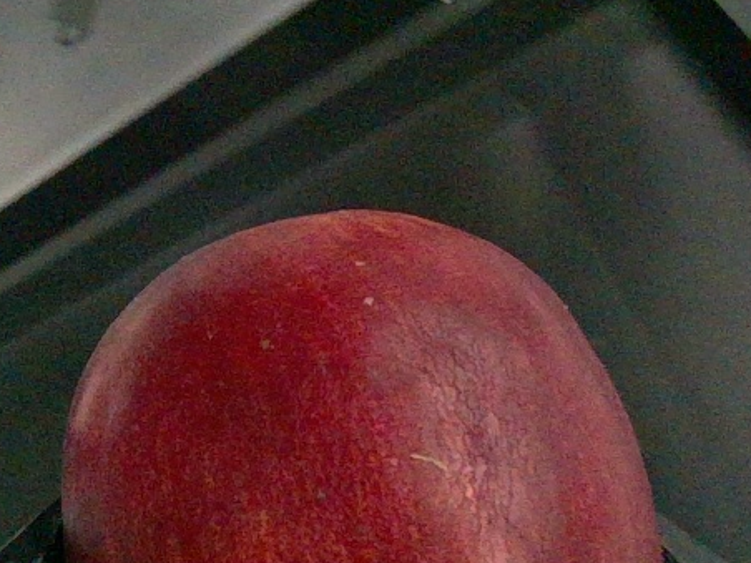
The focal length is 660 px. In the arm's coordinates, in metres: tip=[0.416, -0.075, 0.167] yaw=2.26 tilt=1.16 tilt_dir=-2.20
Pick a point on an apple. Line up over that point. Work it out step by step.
Apple: pixel (361, 472)
Going straight down, the gripper lands at: (346, 510)
Gap right in the image ≈ 0.017 m
Gap up in the image ≈ -0.011 m (as if seen from straight overhead; perspective puts the point's pixel above the landing spot)
Image right, in the arm's axes = (cos(yaw), sin(yaw)) = (cos(2.26), sin(2.26)) = (-0.636, 0.772)
Image up, in the arm's axes = (-sin(yaw), cos(yaw)) = (-0.772, -0.636)
Move = gap right * image right + gap up * image up = 0.017 * (-0.636, 0.772) + (-0.011) * (-0.772, -0.636) = (-0.002, 0.020) m
Target = tip + move = (0.416, -0.075) + (-0.002, 0.020) = (0.414, -0.055) m
Length of the move = sqrt((-0.002)^2 + 0.020^2) = 0.02010 m
Lined up before moving (within 0.02 m)? 0.02010 >= 0.02, so no
